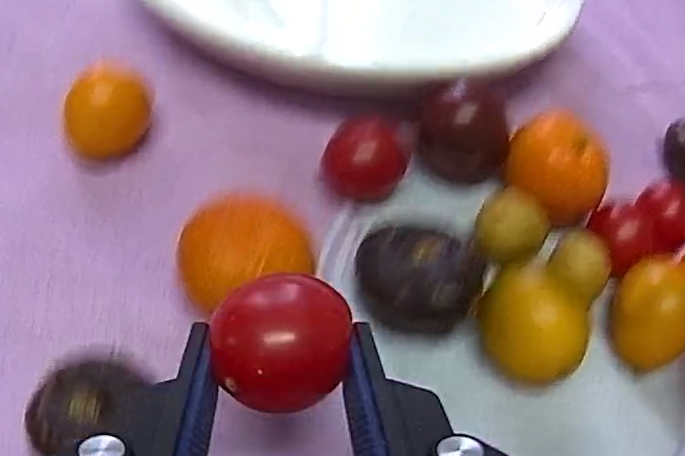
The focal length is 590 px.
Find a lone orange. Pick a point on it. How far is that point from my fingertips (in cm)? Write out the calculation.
Where the fingertips would meet: pixel (277, 350), depth ≈ 13.1 cm
Lone orange: pixel (107, 111), depth ≈ 21.6 cm
Forward = object depth - fingertip depth = 21.6 - 13.1 = 8.5 cm
Right of the fingertips ≈ -6.5 cm
Down from the fingertips ≈ -6.8 cm
Distance = √(forward² + right² + down²) = √(8.5² + (-6.5)² + (-6.8)²) = 12.7 cm
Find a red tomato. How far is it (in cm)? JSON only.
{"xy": [280, 340], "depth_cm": 10.8}
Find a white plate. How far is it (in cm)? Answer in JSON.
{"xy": [544, 40], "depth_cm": 23.8}
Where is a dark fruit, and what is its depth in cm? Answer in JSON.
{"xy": [79, 405], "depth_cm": 15.3}
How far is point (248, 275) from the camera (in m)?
0.172
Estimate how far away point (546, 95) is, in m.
0.274
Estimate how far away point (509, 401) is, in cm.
17.7
